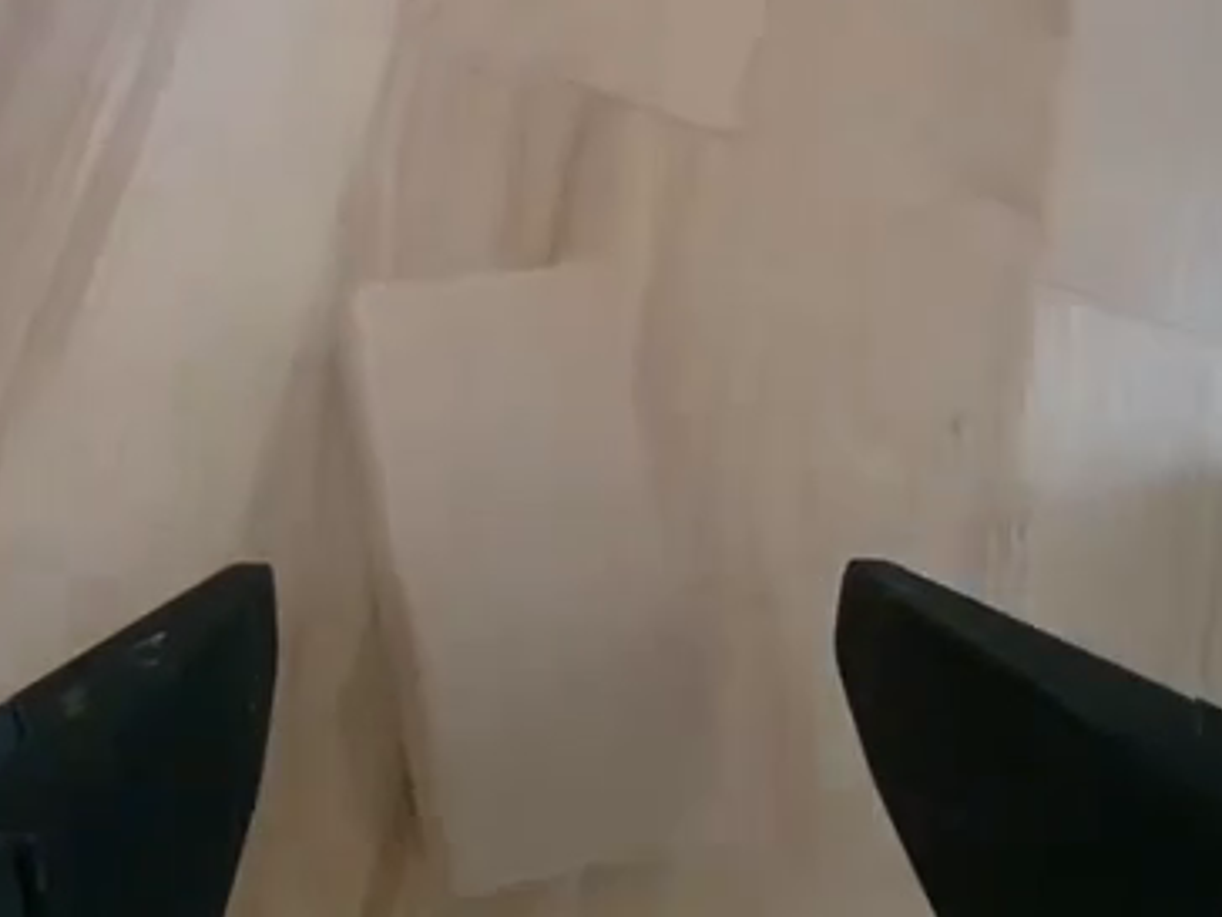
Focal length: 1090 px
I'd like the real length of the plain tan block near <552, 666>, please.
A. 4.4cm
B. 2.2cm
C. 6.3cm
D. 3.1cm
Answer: C
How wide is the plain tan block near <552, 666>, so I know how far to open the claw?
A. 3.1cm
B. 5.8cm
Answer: A
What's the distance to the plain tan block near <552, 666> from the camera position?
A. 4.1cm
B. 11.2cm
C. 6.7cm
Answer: B
